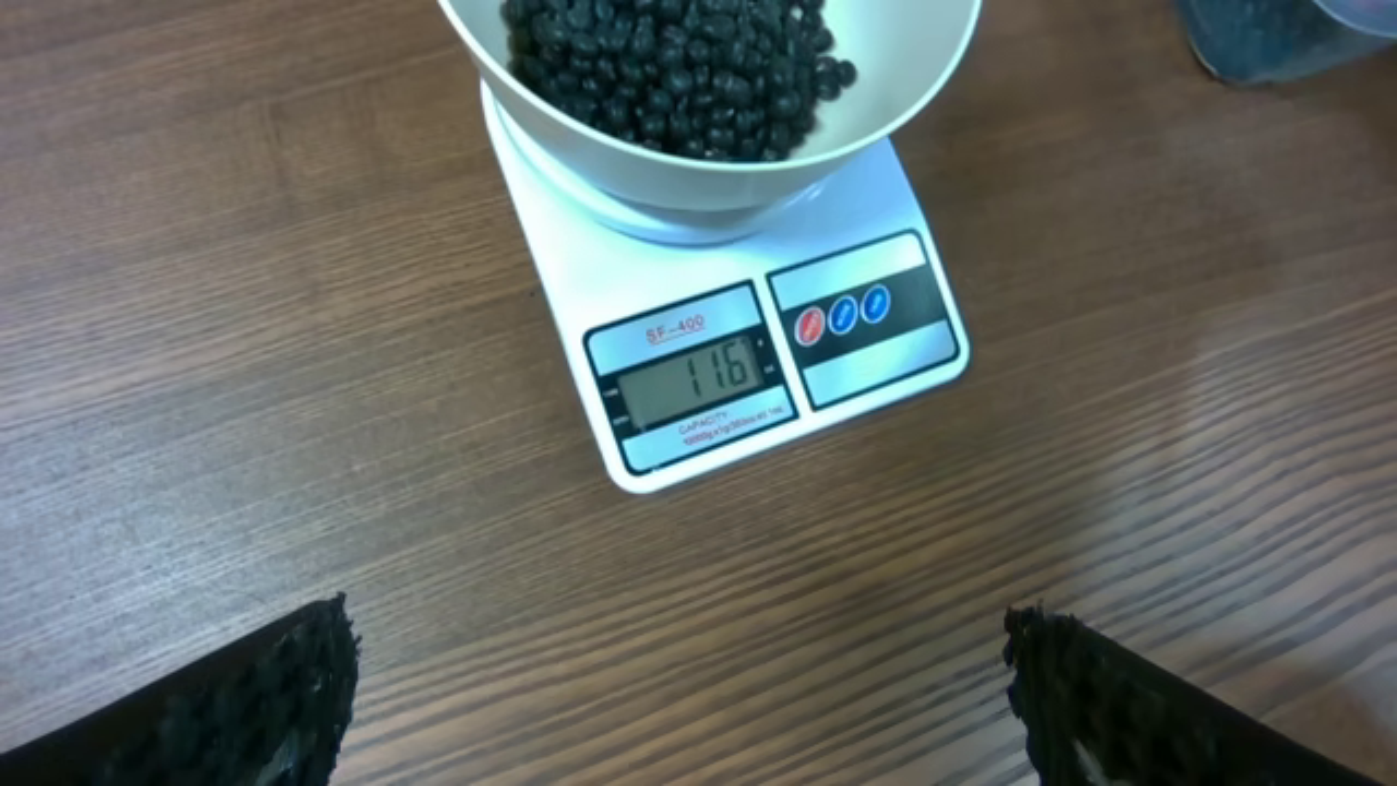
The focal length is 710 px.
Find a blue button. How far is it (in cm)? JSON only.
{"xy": [876, 298], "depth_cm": 27.7}
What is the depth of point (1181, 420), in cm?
31.2
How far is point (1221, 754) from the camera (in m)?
0.06
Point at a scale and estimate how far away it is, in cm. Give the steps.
Pixel: (758, 324)
Endpoints: (547, 296), (901, 172)
Apparent size = √((901 − 547)² + (296 − 172)²) = 375 px
Real size ≈ 15.0 cm
Depth = focal length × real size ÷ apparent size = 710 × 15.0 ÷ 375 = 28.4 cm
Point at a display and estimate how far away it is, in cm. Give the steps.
Pixel: (706, 374)
Endpoints: (627, 403), (755, 359)
Apparent size = √((755 − 627)² + (403 − 359)²) = 135 px
Real size ≈ 5.0 cm
Depth = focal length × real size ÷ apparent size = 710 × 5.0 ÷ 135 = 26.3 cm
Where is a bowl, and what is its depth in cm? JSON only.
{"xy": [904, 36], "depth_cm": 24.1}
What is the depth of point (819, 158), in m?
0.19
